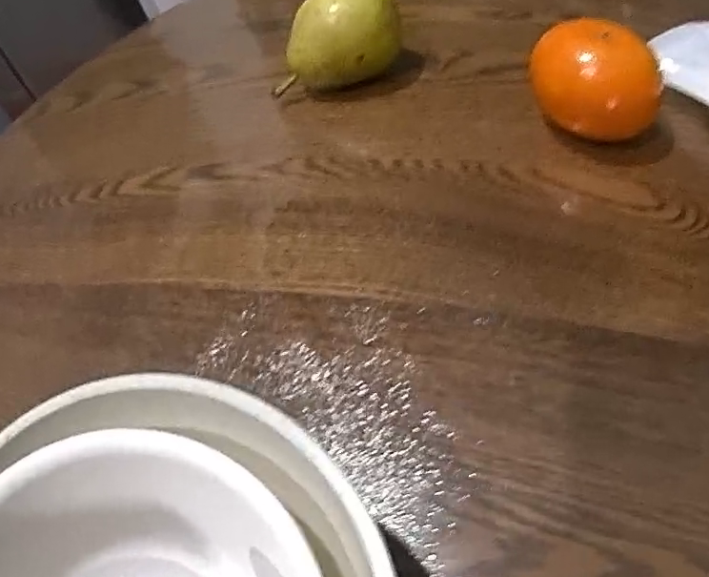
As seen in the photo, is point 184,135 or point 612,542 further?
point 184,135

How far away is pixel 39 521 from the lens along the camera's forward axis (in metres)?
0.13

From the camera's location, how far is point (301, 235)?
0.24 meters

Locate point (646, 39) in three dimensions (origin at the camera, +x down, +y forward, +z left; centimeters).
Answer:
(-16.0, 30.3, -17.4)

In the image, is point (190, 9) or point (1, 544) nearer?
point (1, 544)

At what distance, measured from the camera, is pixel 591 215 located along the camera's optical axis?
0.22 metres

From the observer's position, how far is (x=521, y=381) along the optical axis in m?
0.18

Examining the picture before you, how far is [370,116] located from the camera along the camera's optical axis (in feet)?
0.93

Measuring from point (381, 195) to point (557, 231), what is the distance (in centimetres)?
7.3

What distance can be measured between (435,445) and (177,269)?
135 millimetres

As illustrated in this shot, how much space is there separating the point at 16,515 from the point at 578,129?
0.819 feet

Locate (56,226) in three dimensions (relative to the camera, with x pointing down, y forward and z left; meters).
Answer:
(-0.041, 0.289, 0.157)

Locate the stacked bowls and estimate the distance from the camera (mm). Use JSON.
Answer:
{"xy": [153, 551], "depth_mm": 141}

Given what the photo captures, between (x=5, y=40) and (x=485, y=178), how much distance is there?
1.02 metres

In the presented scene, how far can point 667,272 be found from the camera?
199 mm

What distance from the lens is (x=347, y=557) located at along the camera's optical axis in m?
0.11

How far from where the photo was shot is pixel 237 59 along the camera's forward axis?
354 mm

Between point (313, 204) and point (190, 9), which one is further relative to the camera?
point (190, 9)
